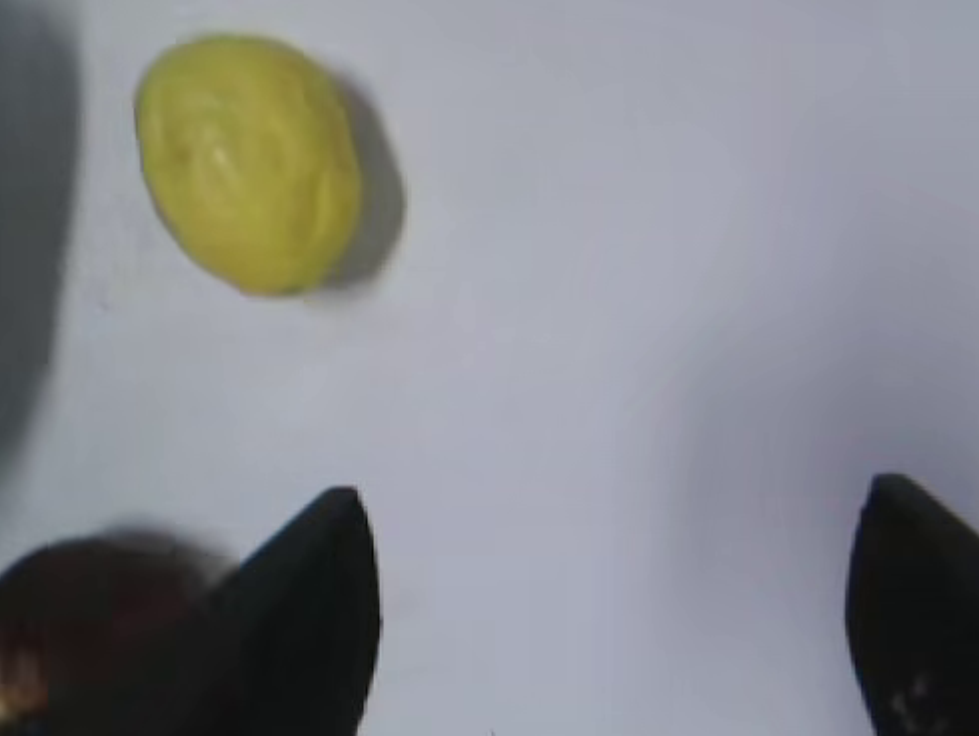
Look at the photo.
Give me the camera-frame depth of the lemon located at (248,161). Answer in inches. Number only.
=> 11.1
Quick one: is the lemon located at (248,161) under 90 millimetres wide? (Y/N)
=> Y
